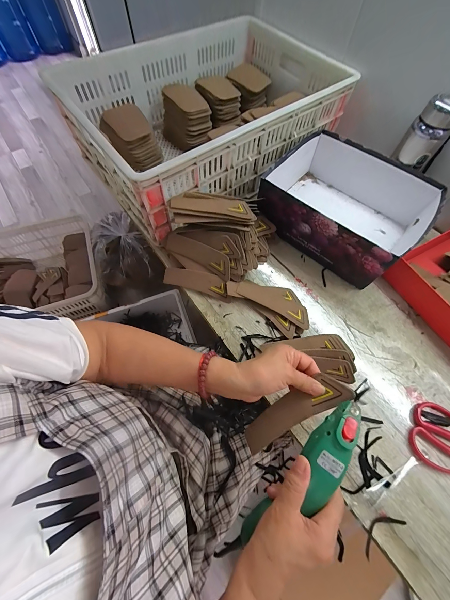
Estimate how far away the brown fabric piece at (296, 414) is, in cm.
31.8
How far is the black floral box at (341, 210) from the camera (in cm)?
56.2
